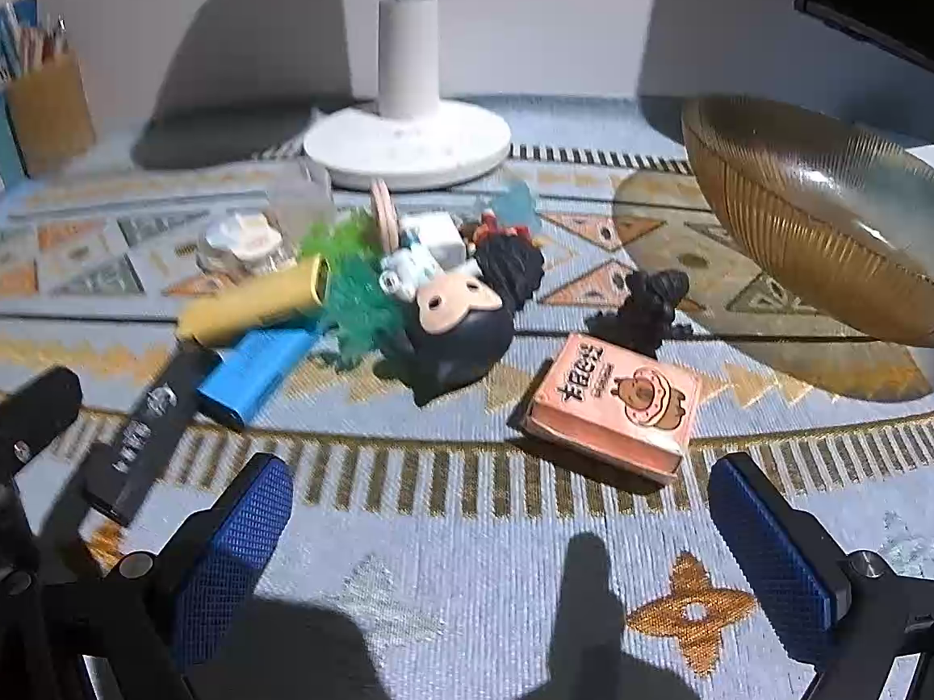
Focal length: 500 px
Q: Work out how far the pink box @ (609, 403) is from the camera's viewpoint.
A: 16.9 centimetres, roughly.
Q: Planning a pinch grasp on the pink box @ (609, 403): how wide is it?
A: Maybe 5.7 centimetres.
